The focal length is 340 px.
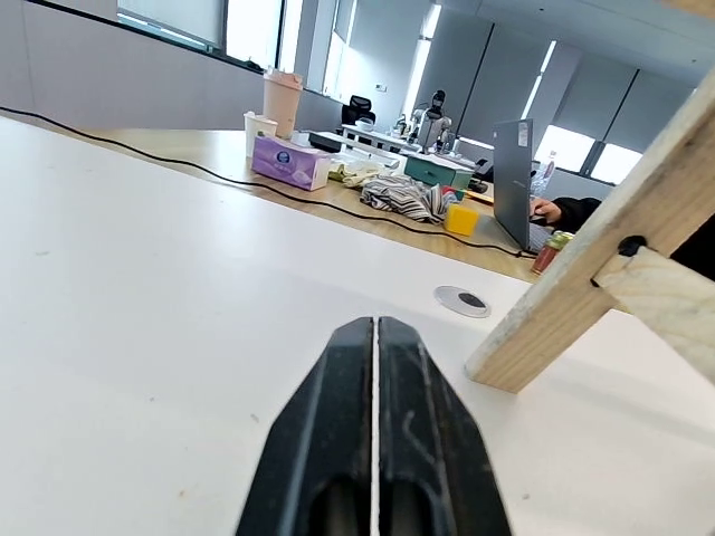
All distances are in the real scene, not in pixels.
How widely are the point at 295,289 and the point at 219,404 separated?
0.128m

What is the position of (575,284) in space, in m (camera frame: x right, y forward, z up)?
(0.107, 0.175, 0.005)

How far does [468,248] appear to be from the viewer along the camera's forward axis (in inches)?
22.84

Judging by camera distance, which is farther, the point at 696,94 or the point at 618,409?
the point at 618,409

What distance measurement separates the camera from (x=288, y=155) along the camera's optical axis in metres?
0.631

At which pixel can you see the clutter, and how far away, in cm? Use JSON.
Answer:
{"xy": [391, 195], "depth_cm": 69.0}

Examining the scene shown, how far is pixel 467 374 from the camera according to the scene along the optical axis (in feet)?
0.784

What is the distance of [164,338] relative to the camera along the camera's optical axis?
19.5 cm

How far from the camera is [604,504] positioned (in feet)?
0.565

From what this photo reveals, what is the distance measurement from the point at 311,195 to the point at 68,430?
0.528m

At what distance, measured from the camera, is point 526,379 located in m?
0.224

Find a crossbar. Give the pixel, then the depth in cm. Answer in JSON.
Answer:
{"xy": [671, 306], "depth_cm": 11.8}

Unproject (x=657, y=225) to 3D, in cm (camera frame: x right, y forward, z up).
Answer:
(12.7, 14.8, 3.0)

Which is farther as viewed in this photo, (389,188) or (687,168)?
(389,188)

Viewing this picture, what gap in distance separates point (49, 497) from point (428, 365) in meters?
0.142

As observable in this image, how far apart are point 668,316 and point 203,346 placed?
21.8 cm

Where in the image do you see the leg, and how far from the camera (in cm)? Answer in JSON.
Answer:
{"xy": [591, 269], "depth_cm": 16.8}

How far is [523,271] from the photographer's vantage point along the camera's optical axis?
543 millimetres

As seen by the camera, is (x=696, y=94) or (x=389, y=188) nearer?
(x=696, y=94)

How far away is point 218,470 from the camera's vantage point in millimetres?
139
